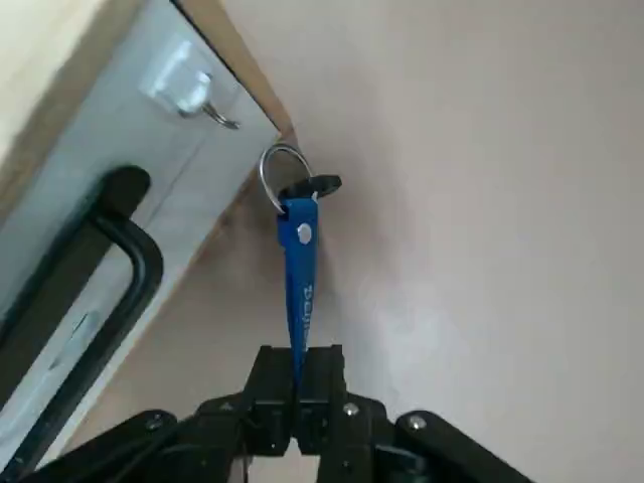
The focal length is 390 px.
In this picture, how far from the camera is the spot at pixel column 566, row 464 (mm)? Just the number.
299
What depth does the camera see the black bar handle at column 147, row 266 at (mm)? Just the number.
146
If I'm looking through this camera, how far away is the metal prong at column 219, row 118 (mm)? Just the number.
176
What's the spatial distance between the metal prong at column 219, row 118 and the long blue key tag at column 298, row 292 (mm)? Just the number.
95
